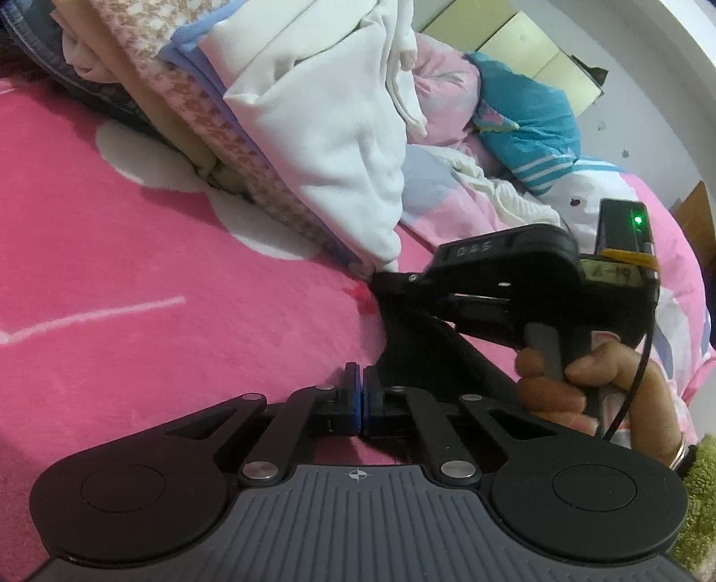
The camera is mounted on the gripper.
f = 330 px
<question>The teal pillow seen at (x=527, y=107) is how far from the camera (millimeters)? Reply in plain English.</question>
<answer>The teal pillow seen at (x=527, y=107) appears at a camera distance of 590 mm.</answer>
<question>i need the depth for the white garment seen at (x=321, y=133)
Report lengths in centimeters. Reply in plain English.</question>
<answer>The z-distance from the camera to the white garment seen at (x=321, y=133) is 15.4 cm.</answer>
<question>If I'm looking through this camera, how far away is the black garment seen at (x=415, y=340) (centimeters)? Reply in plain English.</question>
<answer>Relative to the camera, the black garment seen at (x=415, y=340) sits at a depth of 22.1 cm.</answer>
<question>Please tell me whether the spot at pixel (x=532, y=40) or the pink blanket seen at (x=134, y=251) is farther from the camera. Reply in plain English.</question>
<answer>Given the spot at pixel (x=532, y=40) and the pink blanket seen at (x=134, y=251), the farther one from the lens is the spot at pixel (x=532, y=40).</answer>
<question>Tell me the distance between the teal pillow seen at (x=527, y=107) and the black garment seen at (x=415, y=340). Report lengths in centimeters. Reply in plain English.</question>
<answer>The vector from the teal pillow seen at (x=527, y=107) to the black garment seen at (x=415, y=340) has a length of 66.5 cm.</answer>
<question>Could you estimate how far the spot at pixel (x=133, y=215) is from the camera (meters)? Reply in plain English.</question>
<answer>From where the picture was taken, the spot at pixel (x=133, y=215) is about 0.125 m away.</answer>
